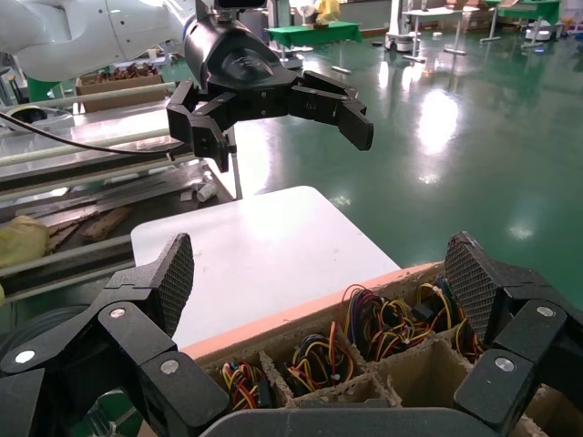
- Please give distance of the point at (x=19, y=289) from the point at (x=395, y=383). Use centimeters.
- 152.0 centimeters.
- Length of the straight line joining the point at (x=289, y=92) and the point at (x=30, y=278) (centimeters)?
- 152.5 centimeters.
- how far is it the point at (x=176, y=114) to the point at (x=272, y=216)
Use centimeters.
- 85.7 centimeters.
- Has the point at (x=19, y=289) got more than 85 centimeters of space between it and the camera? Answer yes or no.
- Yes.
